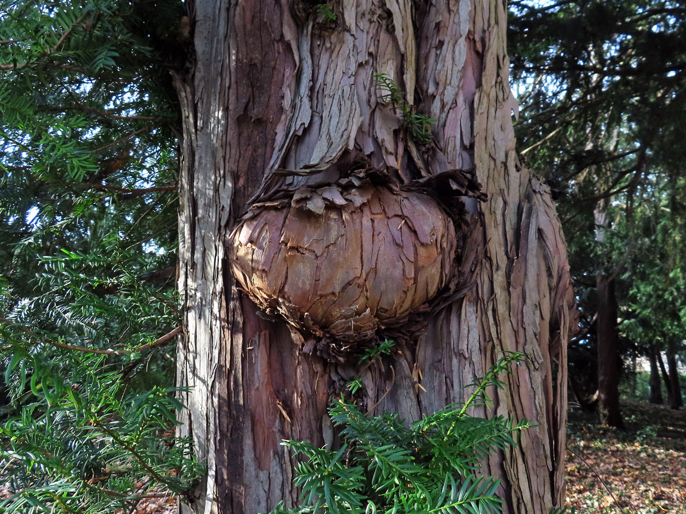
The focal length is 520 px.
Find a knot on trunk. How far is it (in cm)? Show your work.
Position in the image: (346, 258)
Edges: (234, 273), (457, 246)
Span in the image = √((457 - 234)² + (273 - 246)²) = 225 px
True span ≈ 31.0 cm
Depth = focal length · true span / span in the image = 520 · 31.0 / 225 = 71.6 cm
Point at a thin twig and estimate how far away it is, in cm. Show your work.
Position in the image: (131, 189)
Edges: (83, 184), (178, 188)
Span in the image = √((178 - 83)² + (188 - 184)²) = 95 px
True span ≈ 17.5 cm
Depth = focal length · true span / span in the image = 520 · 17.5 / 95 = 95.8 cm
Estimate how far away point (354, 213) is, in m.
0.729
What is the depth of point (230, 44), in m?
0.852
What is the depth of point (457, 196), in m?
0.799
